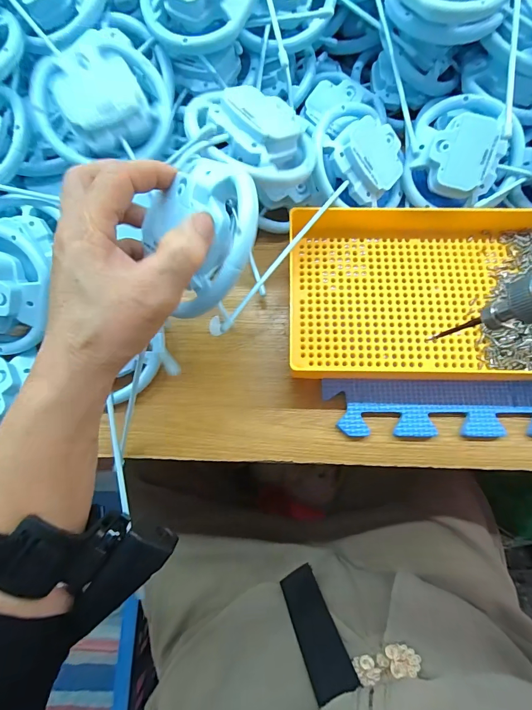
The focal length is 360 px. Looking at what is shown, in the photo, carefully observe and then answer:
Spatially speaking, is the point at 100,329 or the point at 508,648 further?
the point at 508,648

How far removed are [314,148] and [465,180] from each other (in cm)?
13.9

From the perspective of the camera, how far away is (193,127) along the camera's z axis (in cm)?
27.2

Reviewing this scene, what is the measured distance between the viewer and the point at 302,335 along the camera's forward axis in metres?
0.314

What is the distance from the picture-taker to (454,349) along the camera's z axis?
0.308 metres

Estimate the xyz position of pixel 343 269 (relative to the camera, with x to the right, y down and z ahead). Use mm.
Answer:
(70, -78, 331)

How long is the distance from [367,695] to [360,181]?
0.357m

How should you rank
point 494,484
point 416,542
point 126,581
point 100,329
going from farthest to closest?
point 494,484 → point 416,542 → point 126,581 → point 100,329

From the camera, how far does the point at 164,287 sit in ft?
0.605

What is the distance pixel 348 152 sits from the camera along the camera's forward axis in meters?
0.313

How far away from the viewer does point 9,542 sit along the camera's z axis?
0.578 ft

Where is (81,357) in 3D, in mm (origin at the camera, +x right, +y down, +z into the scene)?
(-93, 1, 184)

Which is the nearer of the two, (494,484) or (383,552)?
(383,552)

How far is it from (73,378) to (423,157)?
345 mm

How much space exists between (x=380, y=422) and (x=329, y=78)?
0.339 m

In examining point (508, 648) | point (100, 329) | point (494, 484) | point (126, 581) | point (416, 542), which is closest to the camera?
point (100, 329)

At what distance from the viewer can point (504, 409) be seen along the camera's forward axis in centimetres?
30.4

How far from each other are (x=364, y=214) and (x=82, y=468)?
11.66 inches

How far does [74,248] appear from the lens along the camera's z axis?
18.6 centimetres

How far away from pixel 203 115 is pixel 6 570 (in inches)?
12.26

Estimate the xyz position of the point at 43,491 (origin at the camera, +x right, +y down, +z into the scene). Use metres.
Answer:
(-0.113, 0.069, 0.185)

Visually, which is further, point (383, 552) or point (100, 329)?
point (383, 552)

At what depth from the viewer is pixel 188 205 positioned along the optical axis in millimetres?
209
